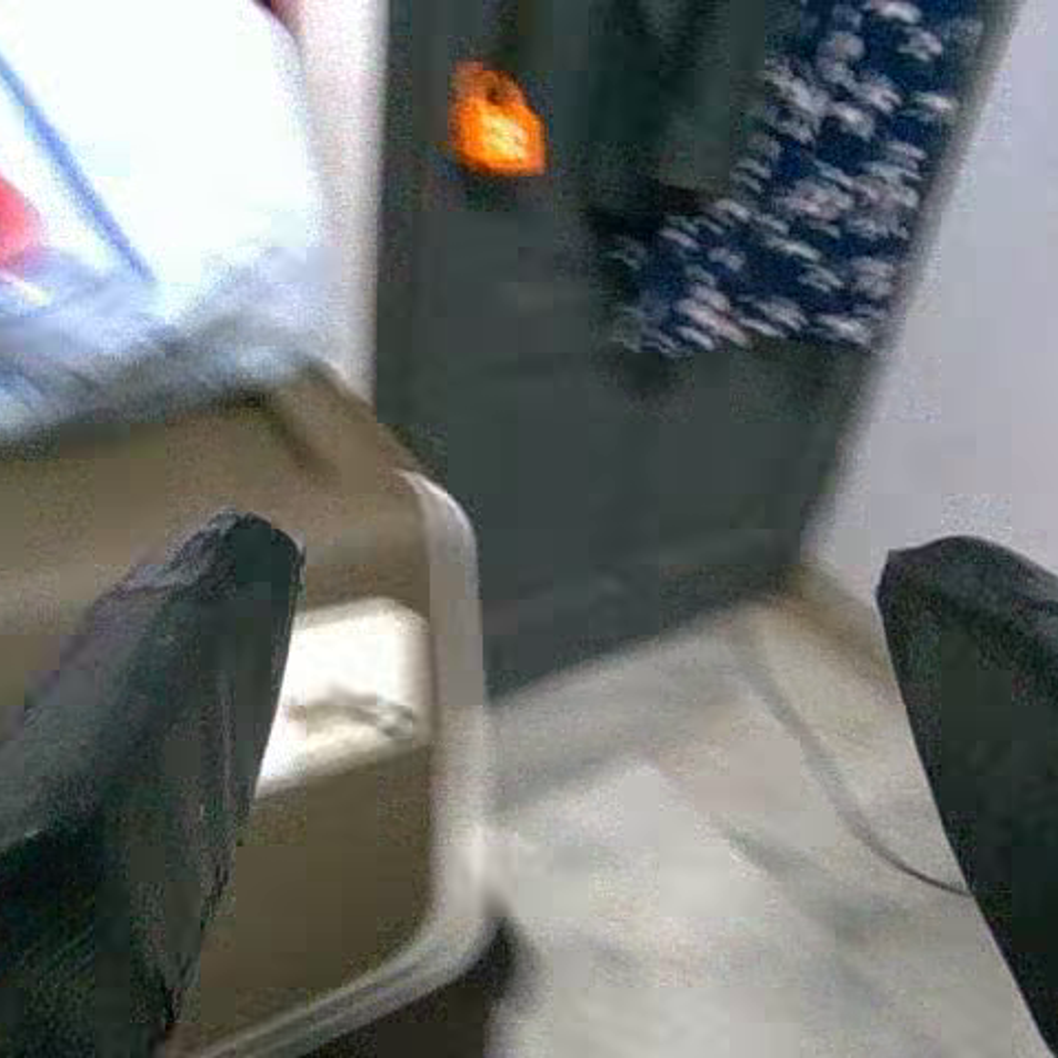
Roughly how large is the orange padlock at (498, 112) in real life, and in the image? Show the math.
True size ≈ 8.5 cm
Edges: (498, 71), (498, 175)
Size in the image = 175 - 71 = 104 px
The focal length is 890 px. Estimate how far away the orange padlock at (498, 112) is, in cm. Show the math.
Distance from the camera = focal length × true size / size in the image = 890 × 8.5 / 104 = 72.7 cm
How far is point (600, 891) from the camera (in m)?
0.994
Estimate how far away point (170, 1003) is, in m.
0.072
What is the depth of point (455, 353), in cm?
88.0
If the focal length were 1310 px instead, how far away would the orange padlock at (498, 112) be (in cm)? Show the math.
Distance from the camera = focal length × true size / size in the image = 1310 × 8.5 / 104 = 107.1 cm
